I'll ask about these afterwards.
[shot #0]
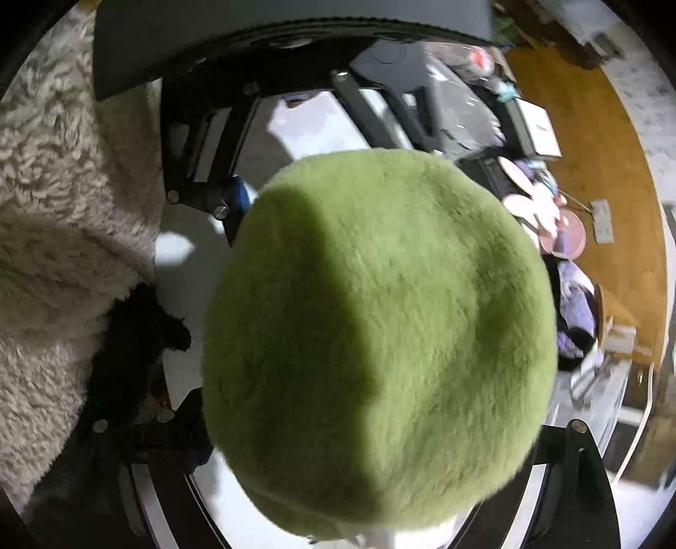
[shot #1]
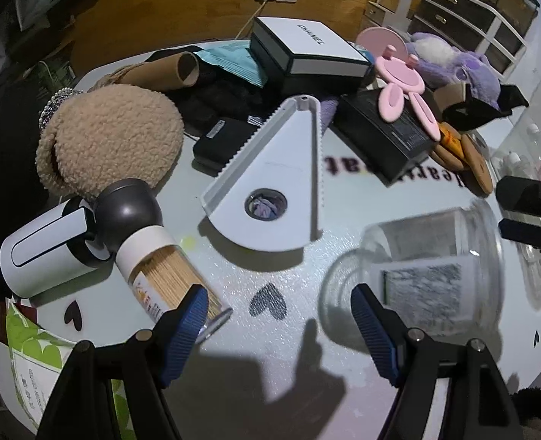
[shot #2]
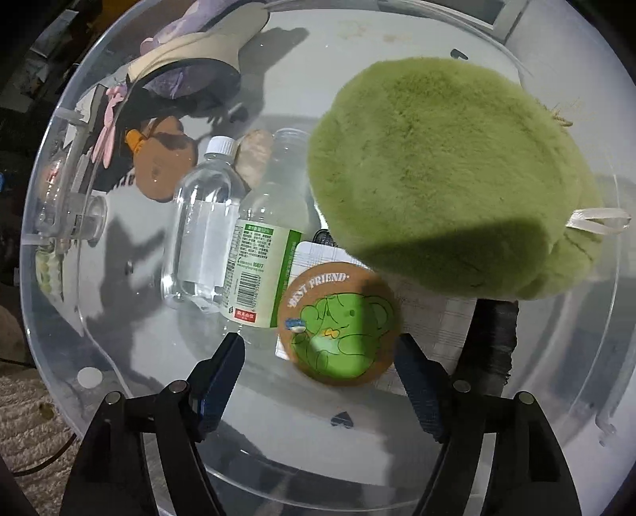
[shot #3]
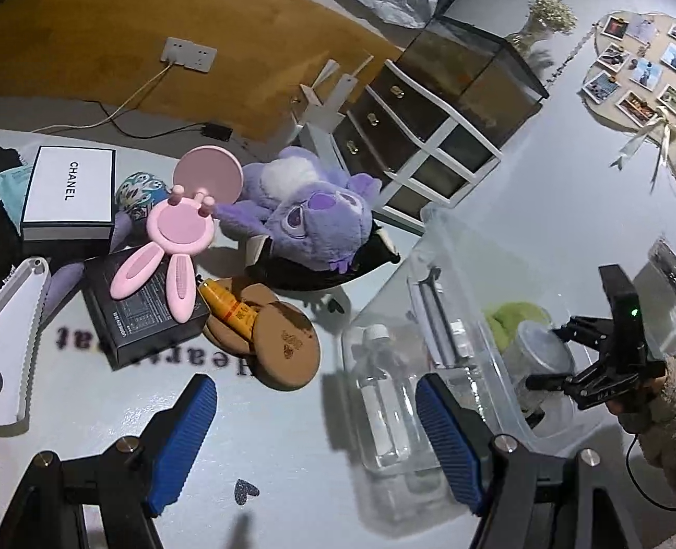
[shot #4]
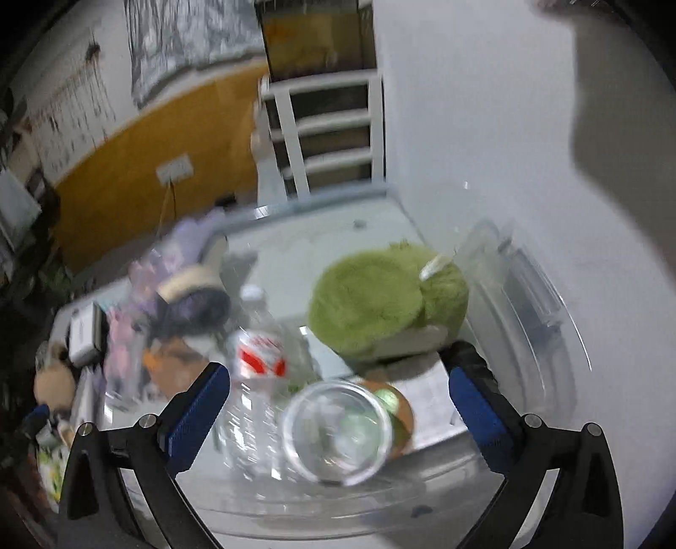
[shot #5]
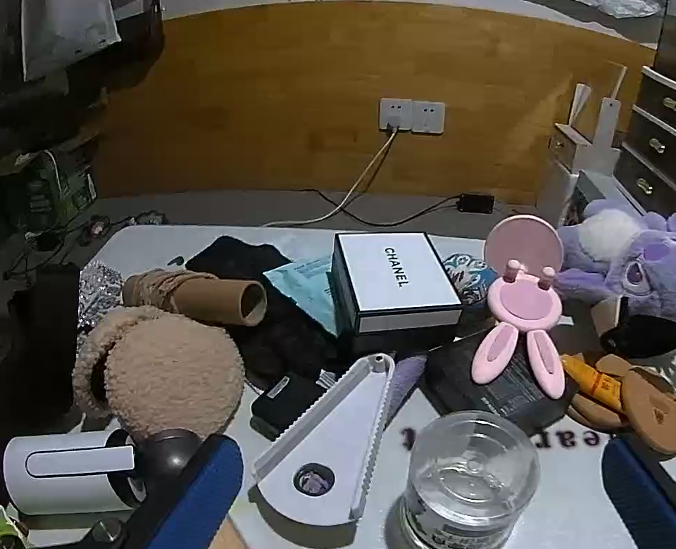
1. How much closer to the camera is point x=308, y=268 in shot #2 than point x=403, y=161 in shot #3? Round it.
41 centimetres.
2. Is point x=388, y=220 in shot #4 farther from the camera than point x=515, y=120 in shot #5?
No.
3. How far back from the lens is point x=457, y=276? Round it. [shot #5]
42 centimetres.
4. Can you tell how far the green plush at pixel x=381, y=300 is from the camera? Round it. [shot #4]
21 centimetres.
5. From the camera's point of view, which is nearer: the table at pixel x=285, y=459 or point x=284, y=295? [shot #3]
The table at pixel x=285, y=459.
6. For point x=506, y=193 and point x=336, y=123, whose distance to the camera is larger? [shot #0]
Point x=506, y=193.
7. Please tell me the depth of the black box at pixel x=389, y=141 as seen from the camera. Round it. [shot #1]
19 centimetres.
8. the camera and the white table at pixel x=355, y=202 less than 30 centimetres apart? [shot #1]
Yes.
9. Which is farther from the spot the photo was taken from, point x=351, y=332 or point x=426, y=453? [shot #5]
Point x=351, y=332.
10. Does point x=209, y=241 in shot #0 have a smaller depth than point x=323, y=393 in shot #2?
Yes.
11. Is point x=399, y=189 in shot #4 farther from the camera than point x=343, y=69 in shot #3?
No.
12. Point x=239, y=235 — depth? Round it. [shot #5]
62 centimetres.
